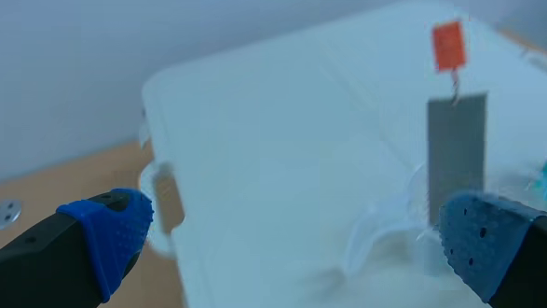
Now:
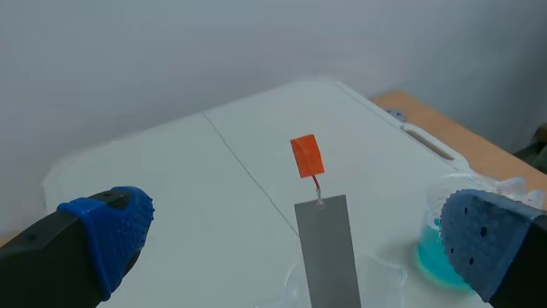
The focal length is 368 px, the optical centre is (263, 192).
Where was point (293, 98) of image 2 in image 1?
[398, 21]
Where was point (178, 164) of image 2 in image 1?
[278, 80]
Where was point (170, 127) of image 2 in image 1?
[269, 45]
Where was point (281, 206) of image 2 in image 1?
[387, 125]
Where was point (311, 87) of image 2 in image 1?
[419, 10]
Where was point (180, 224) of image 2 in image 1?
[282, 135]
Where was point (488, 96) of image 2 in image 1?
out of view
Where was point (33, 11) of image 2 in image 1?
out of view
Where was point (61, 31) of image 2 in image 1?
out of view
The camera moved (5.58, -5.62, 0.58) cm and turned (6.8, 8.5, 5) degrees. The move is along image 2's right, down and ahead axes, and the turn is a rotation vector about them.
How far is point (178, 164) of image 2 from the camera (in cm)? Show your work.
Same point in image 1: (278, 80)
Lens distortion: small
Without the rotation = (278, 80) rotated by (-6.8, -8.5, -5) degrees = (216, 127)
Parallax in x = 216 - 178 = 38 px
Pixels from centre = 216 - 263 = -47 px
Depth = (focal length * move right - pixels from centre * move ahead) / parallax = (368 * 5.58 - (-47) * 0.58) / 38 = (2053.44 - (-27.26)) / 38 = 2080.7 / 38 = 54.8 cm
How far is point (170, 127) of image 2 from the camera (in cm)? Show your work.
Same point in image 1: (269, 45)
Lens distortion: small
Without the rotation = (269, 45) rotated by (-6.8, -8.5, -5) degrees = (204, 95)
Parallax in x = 204 - 170 = 34 px
Pixels from centre = 204 - 263 = -59 px
Depth = (focal length * move right - pixels from centre * move ahead) / parallax = (368 * 5.58 - (-59) * 0.58) / 34 = (2053.44 - (-34.22)) / 34 = 2087.66 / 34 = 61.4 cm
